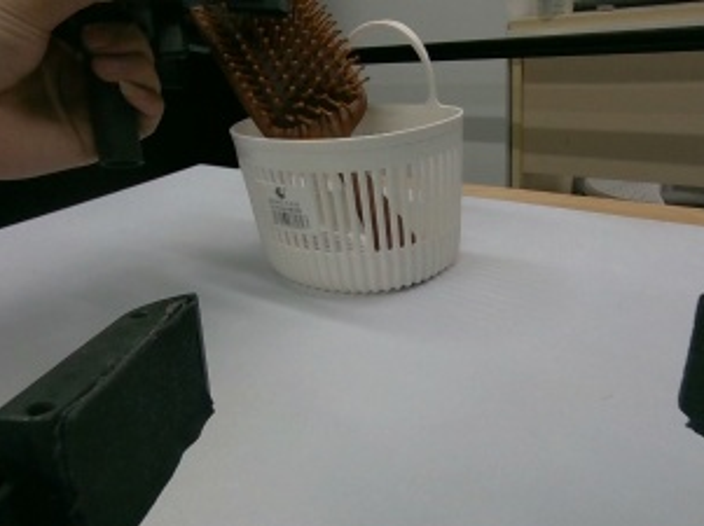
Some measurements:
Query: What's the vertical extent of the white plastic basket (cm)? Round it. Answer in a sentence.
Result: It stands 10 cm high.
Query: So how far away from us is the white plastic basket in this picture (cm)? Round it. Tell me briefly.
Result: Close to 30 cm.
